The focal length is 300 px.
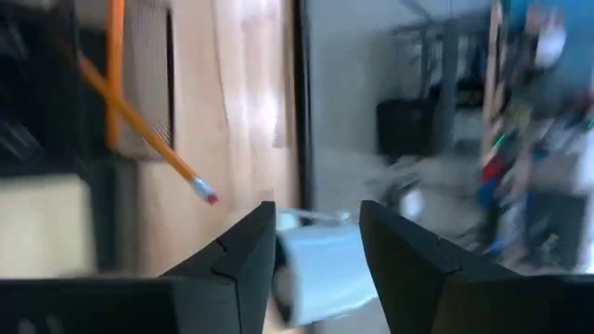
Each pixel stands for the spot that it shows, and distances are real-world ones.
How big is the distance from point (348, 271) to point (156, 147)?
231 millimetres

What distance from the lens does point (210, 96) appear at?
1.105 feet

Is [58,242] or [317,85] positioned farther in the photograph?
[317,85]

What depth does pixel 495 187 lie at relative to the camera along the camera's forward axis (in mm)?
2831

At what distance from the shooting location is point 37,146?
20.9 centimetres

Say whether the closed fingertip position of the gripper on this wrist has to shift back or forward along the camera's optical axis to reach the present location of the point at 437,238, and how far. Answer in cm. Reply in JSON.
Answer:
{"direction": "back", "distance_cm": 3.4}

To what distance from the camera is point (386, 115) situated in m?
2.69

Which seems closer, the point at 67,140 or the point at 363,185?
the point at 67,140

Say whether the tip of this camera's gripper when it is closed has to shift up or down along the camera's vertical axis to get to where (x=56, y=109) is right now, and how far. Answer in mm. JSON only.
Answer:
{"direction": "up", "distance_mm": 59}

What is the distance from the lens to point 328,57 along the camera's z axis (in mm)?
2066

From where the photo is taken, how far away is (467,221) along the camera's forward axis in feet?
10.92

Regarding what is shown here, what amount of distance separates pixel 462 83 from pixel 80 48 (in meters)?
3.14

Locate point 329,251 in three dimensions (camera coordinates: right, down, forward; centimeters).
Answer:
(3.7, 9.2, 32.4)

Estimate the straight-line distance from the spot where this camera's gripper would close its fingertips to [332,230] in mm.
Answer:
250

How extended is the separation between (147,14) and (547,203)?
3.02m

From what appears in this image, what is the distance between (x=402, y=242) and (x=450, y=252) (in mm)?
11

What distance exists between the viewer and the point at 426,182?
11.469 ft

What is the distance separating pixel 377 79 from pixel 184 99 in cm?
259.3

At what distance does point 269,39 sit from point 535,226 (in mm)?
2919

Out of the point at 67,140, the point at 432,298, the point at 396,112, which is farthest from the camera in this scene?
the point at 396,112

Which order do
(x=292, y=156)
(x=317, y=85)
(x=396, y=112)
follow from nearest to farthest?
(x=292, y=156)
(x=317, y=85)
(x=396, y=112)

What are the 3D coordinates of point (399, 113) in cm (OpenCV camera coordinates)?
(90.5, -45.2, 261.4)

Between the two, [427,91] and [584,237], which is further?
[427,91]

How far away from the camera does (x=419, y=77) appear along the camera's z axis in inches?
116.43

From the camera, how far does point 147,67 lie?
0.926 feet

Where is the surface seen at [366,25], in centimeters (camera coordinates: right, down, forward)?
(57.1, -112.9, 241.8)

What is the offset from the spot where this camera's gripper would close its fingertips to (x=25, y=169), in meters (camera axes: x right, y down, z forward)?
(-0.199, -0.016, 0.100)
